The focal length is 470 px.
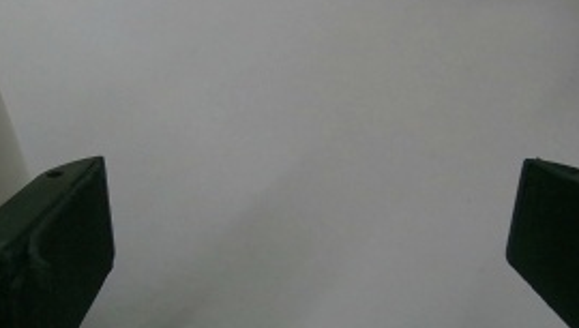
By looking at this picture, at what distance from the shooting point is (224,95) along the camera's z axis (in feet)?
0.663

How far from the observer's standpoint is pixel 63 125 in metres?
0.176

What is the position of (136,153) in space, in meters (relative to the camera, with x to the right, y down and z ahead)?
(-0.059, -0.004, 0.177)

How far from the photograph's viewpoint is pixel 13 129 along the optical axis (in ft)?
0.540

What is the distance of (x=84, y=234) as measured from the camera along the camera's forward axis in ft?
0.267

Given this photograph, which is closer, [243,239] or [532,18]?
[243,239]

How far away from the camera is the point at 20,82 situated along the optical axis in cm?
18.2

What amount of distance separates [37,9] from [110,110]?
0.066 meters

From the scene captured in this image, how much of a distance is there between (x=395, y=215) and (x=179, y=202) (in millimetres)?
86

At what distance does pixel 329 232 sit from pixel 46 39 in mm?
146

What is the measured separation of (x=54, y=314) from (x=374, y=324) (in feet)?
0.390

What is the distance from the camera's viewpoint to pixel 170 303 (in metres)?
0.151

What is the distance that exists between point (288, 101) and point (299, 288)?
8.4 cm

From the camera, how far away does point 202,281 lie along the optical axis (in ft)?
0.514

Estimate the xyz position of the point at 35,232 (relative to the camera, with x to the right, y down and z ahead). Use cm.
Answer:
(-3.8, 1.0, 6.7)

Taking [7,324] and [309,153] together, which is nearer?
[7,324]

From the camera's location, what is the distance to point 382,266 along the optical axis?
17.6 cm

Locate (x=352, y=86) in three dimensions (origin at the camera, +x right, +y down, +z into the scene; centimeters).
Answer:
(2.9, -3.6, 22.1)

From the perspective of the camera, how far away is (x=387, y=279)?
0.173 meters

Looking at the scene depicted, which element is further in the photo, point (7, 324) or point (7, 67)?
point (7, 67)

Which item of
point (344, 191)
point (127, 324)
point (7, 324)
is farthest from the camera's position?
point (344, 191)

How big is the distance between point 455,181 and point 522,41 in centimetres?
11.3

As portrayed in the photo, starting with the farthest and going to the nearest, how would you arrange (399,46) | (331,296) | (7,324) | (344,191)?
(399,46), (344,191), (331,296), (7,324)
